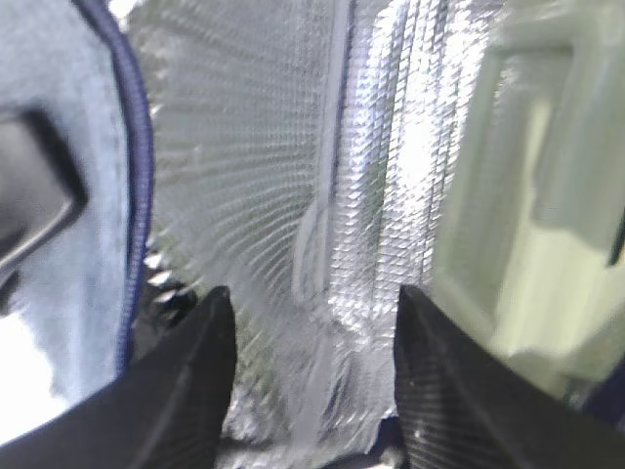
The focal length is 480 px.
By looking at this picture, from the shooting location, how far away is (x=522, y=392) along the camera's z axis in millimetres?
75

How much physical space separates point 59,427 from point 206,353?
0.099ft

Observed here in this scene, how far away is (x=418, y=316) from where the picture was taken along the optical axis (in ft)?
0.32

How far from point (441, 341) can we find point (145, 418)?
52 millimetres

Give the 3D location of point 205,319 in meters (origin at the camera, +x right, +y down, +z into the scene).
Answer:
(-0.022, 0.021, 0.097)

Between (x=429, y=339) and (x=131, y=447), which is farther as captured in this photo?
(x=429, y=339)

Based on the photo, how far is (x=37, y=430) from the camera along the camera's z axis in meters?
0.06

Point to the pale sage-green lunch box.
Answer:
(532,195)

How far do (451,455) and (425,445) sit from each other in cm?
1.7

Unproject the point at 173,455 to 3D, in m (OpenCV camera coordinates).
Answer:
(-0.021, 0.035, 0.070)

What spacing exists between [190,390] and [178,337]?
0.51 inches

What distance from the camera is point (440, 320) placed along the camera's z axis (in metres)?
0.10

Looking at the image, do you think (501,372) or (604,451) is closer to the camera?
(604,451)

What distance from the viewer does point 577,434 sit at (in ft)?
0.20

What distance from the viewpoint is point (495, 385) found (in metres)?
0.08

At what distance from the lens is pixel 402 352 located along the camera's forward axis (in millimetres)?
107

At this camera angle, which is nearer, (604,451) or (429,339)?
(604,451)

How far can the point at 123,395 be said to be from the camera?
73 millimetres
